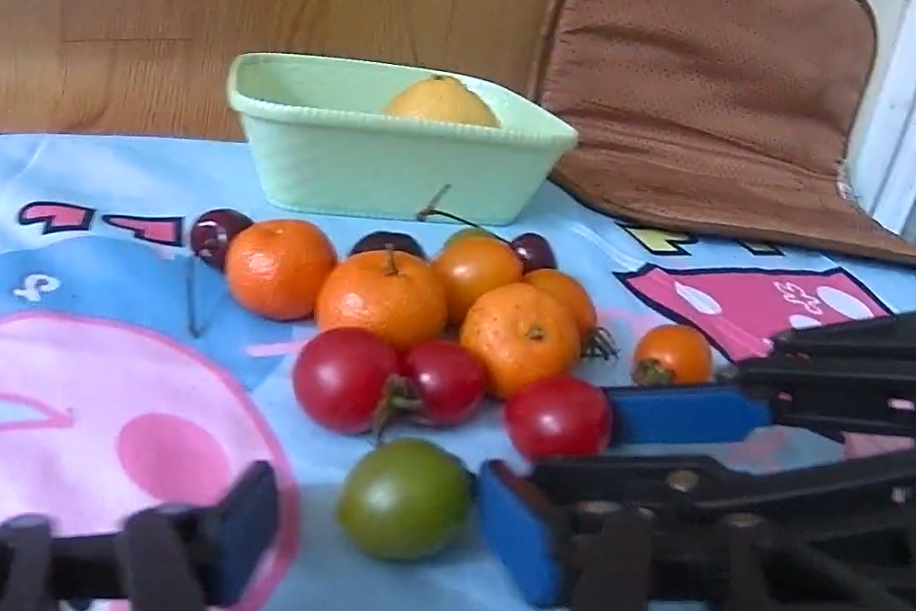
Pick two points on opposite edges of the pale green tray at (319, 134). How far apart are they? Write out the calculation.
Physical span ≈ 14.8 cm
Endpoints: (243, 128), (562, 154)
Span in pixels = √((562 − 243)² + (154 − 128)²) = 320 px
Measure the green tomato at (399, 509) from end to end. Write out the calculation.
Physical span ≈ 2.9 cm
Endpoints: (371, 555), (439, 446)
Span in pixels = √((439 − 371)² + (555 − 446)²) = 128 px
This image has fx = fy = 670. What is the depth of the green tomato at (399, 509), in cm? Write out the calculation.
Distance from the camera = focal length × physical span / span in pixels = 670 × 2.9 / 128 = 15.2 cm
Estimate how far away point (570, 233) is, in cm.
33.5
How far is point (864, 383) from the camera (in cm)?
14.6
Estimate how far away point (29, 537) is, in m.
0.083
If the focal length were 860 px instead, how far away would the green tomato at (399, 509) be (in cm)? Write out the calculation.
Distance from the camera = focal length × physical span / span in pixels = 860 × 2.9 / 128 = 19.5 cm
